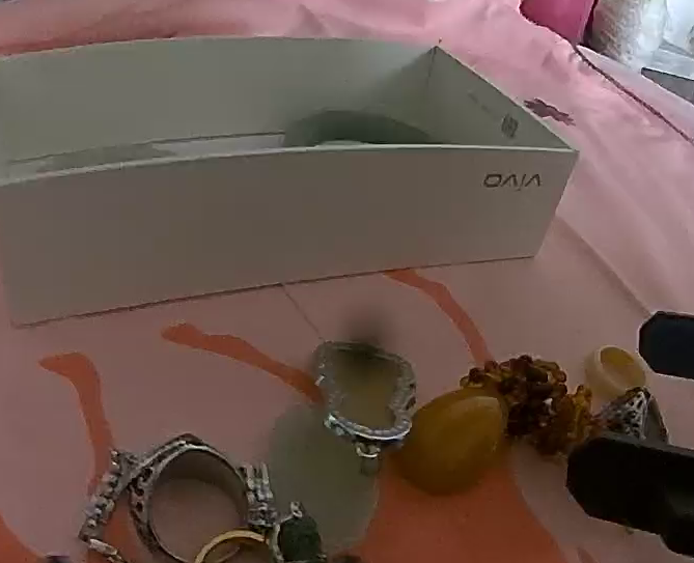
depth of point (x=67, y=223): 145 mm
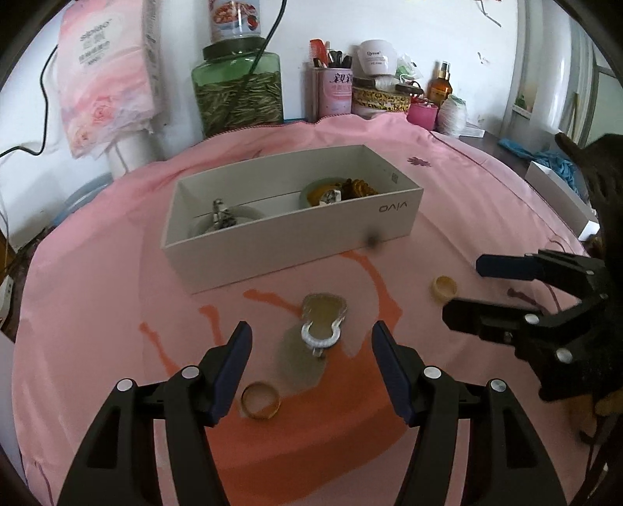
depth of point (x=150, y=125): 206 mm
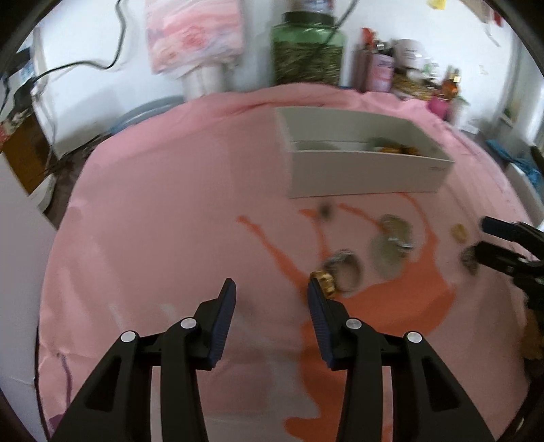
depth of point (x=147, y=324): 111 mm
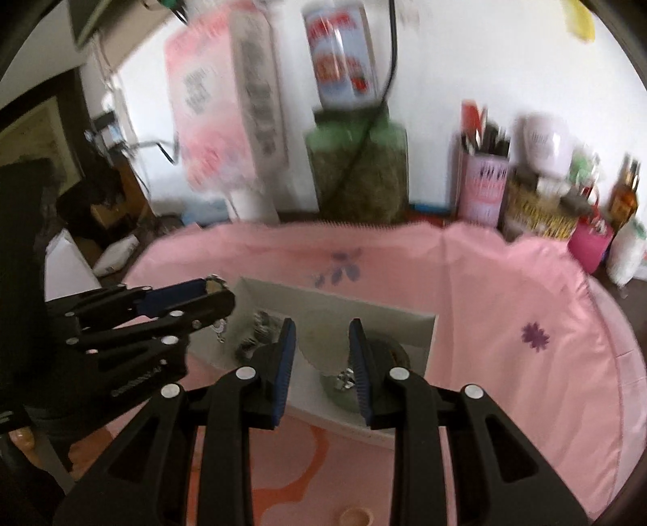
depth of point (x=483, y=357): 167 mm
